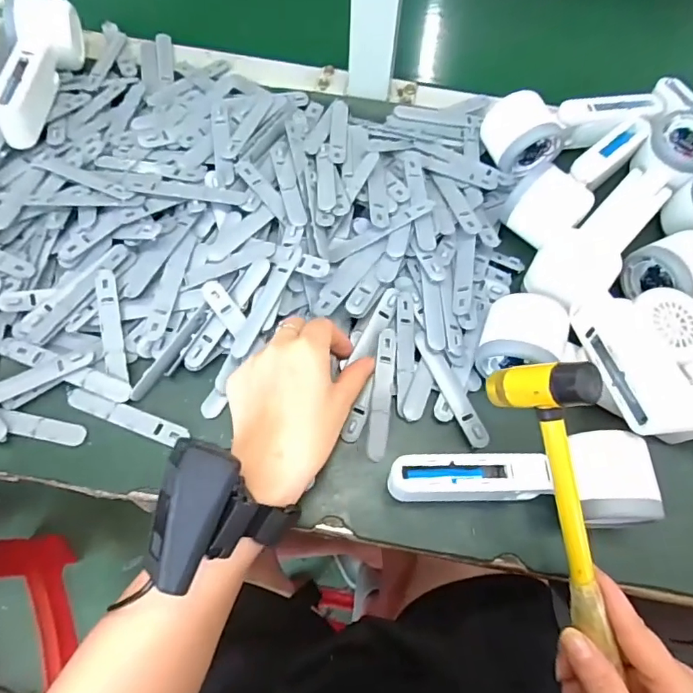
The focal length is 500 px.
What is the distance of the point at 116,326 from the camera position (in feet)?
1.211

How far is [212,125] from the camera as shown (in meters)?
0.436

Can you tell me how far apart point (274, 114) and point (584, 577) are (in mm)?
435

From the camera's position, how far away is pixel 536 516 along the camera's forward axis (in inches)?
13.17

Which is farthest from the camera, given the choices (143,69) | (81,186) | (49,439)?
(143,69)

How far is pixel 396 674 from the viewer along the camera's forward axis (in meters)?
0.420

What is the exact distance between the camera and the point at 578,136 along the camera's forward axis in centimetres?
46.2

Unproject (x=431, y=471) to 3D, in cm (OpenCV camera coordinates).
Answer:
(5.5, 8.0, 31.9)

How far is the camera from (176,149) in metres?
0.436

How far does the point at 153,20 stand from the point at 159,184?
1.102 meters

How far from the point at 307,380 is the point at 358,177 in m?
0.200

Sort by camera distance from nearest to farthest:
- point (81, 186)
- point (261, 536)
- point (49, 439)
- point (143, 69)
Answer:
1. point (261, 536)
2. point (49, 439)
3. point (81, 186)
4. point (143, 69)

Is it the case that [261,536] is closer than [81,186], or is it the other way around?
[261,536]

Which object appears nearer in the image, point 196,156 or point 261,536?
point 261,536

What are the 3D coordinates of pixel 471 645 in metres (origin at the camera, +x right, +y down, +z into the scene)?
(0.107, 0.256, 0.425)

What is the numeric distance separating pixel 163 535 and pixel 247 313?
174 millimetres

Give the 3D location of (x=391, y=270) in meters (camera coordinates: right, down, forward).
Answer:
(0.034, -0.058, 0.382)

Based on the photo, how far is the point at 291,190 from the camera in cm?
40.8

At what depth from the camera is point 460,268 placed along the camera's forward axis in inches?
15.82

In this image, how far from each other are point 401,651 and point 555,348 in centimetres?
29.0

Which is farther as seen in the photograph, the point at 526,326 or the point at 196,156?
the point at 196,156

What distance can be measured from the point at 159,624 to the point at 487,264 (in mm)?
343

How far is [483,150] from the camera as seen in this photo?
1.540ft
